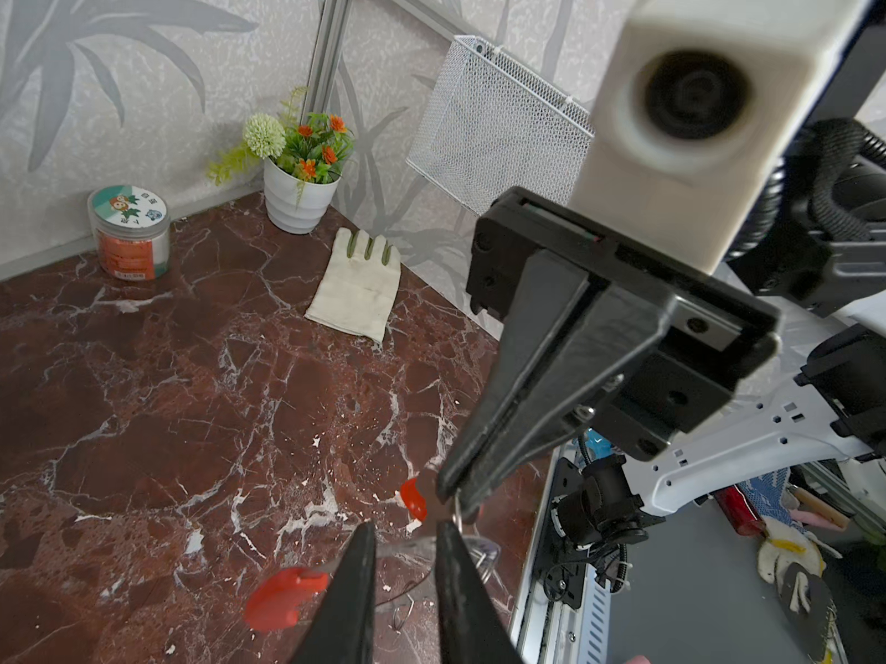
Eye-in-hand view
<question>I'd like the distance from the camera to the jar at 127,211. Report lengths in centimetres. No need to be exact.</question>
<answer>46 cm.</answer>
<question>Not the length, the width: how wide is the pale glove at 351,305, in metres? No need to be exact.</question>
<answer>0.13 m.</answer>
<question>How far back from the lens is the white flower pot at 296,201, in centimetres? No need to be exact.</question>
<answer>62 cm.</answer>
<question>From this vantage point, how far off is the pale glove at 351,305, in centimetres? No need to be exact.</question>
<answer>64 cm.</answer>
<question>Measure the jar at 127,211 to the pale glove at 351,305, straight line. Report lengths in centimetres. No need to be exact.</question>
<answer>32 cm.</answer>
